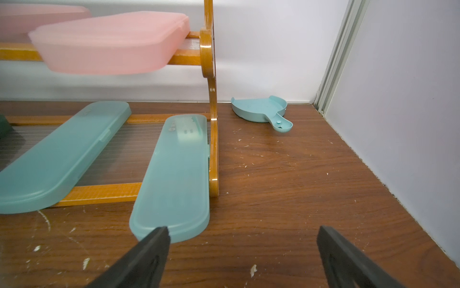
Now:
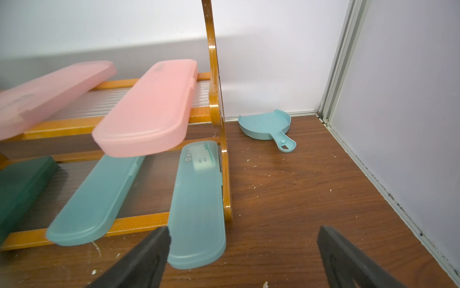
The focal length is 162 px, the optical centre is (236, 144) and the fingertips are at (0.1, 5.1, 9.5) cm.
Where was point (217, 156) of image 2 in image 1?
[206, 128]
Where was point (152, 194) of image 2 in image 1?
[125, 164]
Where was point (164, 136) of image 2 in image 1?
[135, 47]
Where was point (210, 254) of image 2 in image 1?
[187, 227]
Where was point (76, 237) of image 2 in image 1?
[14, 202]
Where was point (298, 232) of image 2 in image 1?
[293, 213]
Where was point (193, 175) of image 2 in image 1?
[176, 145]
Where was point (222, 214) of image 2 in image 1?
[207, 187]
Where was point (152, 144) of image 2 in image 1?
[117, 56]
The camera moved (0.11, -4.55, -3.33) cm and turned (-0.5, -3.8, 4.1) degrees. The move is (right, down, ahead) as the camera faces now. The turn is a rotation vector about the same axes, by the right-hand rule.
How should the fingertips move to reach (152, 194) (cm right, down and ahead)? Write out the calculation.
Match in image 1: (125, 164)
Lens distortion: small, but non-square pixels can throw off triangulation
Depth ≈ 29.1 cm
Right of the camera ≈ -15.2 cm
Down from the camera ≈ 8.4 cm
Offset = (right, down, depth) - fingertips = (-15.2, 8.4, 29.1) - (0.1, 5.1, 9.5) = (-15.3, 3.3, 19.6) cm
Would closing now pinch that exact spot? no
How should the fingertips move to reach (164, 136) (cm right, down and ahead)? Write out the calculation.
Match in image 1: (135, 47)
Lens distortion: small
Corrected for the turn = (135, 47) rotated by (0.5, 3.8, -4.1) degrees = (143, 56)
Shift in y = 56 - 136 = -80 px
Pixels from centre = 56 - 144 = -88 px
Depth = (focal length × move down - pixels from centre × move ahead) / shift = (162 × (-4.55) - (-88) × (-3.33)) / (-80) = (-737.1 - 293.04) / (-80) = -1030.14 / (-80) = 12.9 cm
Right of the camera = (x - centre x) × depth / focal length = (164 - 236) × 12.9 / 162 = -5.7 cm
Down from the camera = (y - centre y) × depth / focal length = (136 - 144) × 12.9 / 162 = -0.6 cm
Offset = (right, down, depth) - fingertips = (-5.7, -0.6, 12.9) - (0.1, 5.1, 9.5) = (-5.8, -5.7, 3.4) cm
Would closing now pinch that exact spot? no
